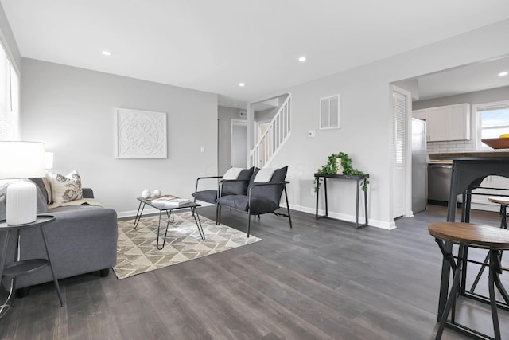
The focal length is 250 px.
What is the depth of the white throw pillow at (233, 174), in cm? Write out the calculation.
Edges: (222, 178), (243, 168)
Actual size ≈ 41.6 cm
Apparent size = √((243 - 222)² + (178 - 168)²) = 23 px
Depth = focal length × actual size / apparent size = 250 × 41.6 / 23 = 452.2 cm
